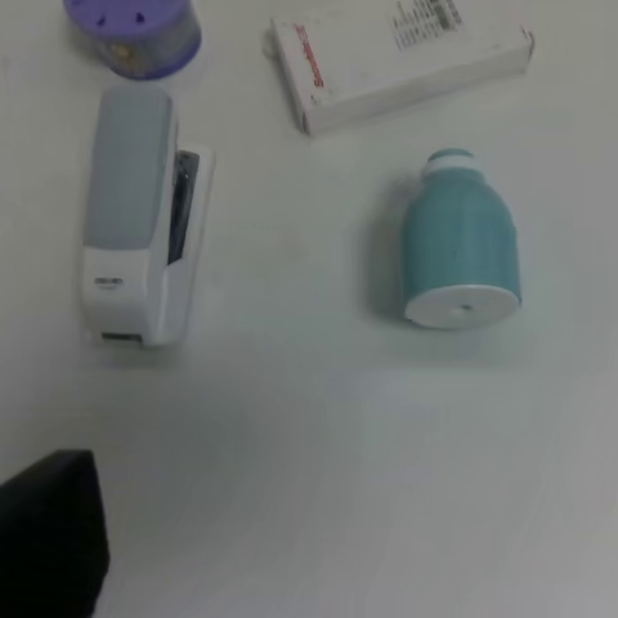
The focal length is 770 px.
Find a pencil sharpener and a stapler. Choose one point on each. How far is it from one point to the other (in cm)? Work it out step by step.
Pencil sharpener: at (458, 252), depth: about 36.8 cm
Stapler: at (131, 213), depth: about 40.2 cm
Difference across the image: about 16.8 cm
Depth difference = 40.2 - 36.8 = 3.4 cm
Straight-line distance = sqrt(difference across the image^2 + depth difference^2) = sqrt(16.8^2 + 3.4^2) = 17.1 cm
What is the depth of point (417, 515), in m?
0.409
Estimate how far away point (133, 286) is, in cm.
39.7
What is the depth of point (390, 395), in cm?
43.2
